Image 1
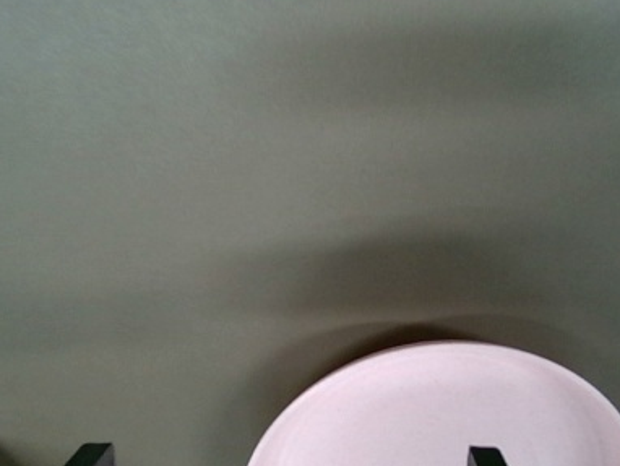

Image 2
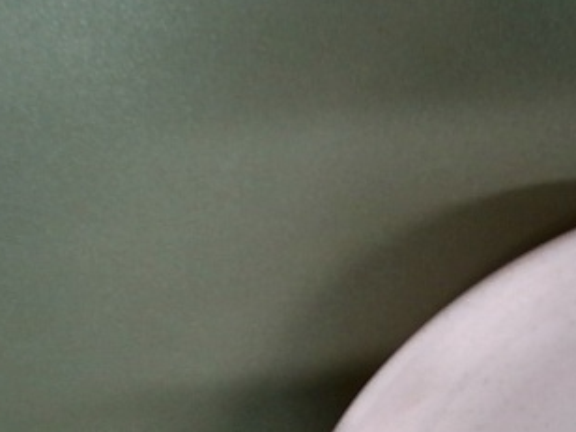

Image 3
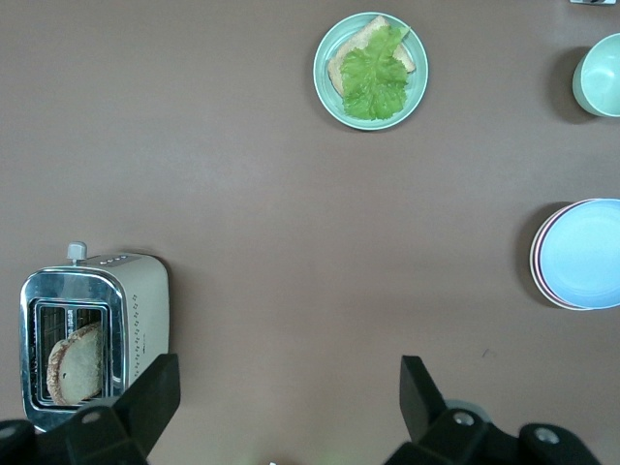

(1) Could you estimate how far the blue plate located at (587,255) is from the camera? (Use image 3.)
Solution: That's 0.684 m.
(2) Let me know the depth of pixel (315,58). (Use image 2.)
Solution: 0.145 m, roughly.
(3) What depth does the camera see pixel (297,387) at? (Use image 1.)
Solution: That's 0.311 m.
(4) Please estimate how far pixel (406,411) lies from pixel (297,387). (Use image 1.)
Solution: That's roughly 0.056 m.
